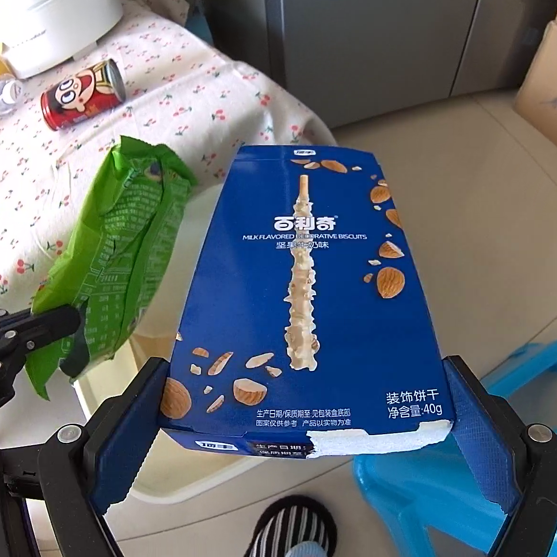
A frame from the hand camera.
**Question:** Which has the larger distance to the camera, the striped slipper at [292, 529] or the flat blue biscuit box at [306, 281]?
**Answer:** the striped slipper

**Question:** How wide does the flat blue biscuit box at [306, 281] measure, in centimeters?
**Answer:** 9.2 centimeters

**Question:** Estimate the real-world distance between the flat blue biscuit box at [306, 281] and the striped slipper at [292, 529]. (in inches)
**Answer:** 15.0 inches

